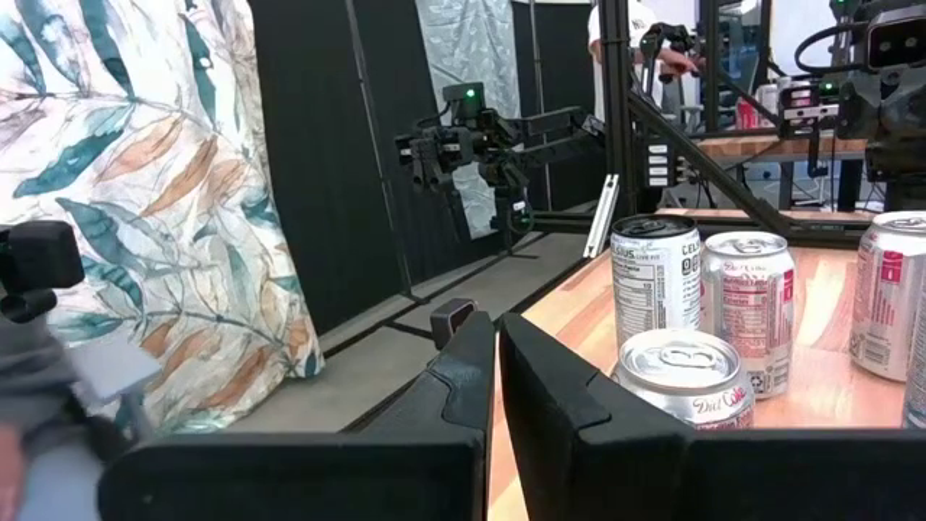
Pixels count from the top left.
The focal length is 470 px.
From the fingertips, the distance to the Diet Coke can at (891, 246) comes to three hundred seventy-five millimetres.
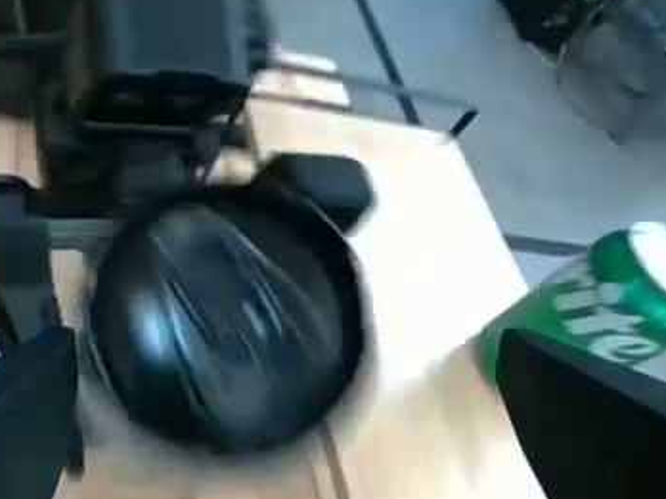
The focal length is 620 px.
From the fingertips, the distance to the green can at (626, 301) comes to two hundred sixty-two millimetres.
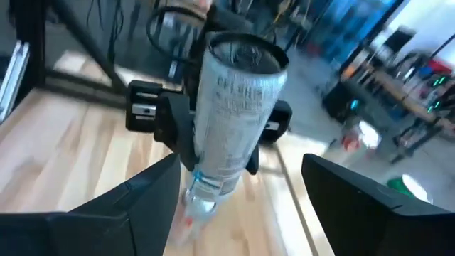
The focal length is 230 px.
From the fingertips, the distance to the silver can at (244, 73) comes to fifty-one millimetres.
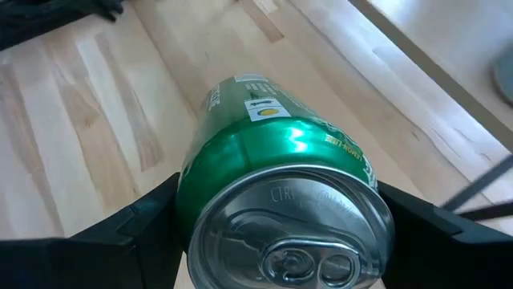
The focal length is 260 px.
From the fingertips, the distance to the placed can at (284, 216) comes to forty-four millimetres.
